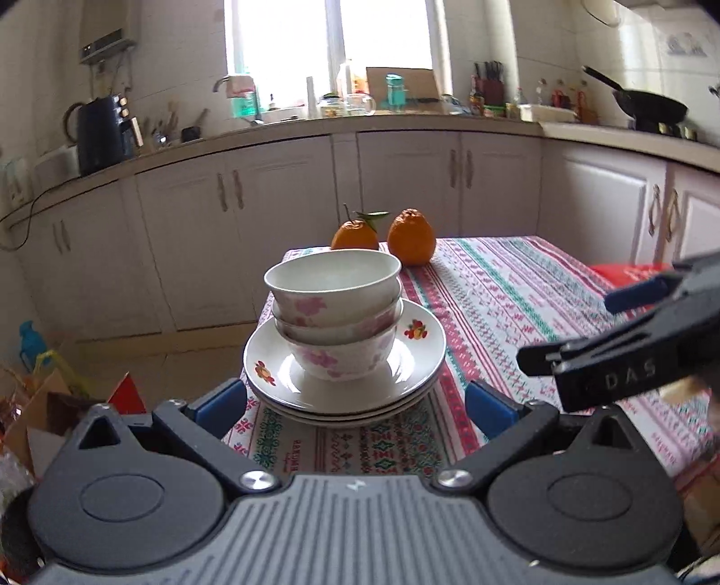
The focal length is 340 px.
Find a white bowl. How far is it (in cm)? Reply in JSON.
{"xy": [328, 275], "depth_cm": 30.1}
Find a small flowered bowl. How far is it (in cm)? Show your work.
Location: (346, 362)
Endpoints: (294, 357), (393, 343)
Apparent size = sqrt((393 - 294)^2 + (357 - 343)^2) = 100 px
Actual size: about 7.9 cm
Distance = focal length * actual size / apparent size = 340 * 7.9 / 100 = 26.9 cm
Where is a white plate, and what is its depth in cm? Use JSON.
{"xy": [276, 376], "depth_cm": 29.0}
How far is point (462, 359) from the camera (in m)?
0.332
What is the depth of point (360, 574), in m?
0.033
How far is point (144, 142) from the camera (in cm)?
112.2
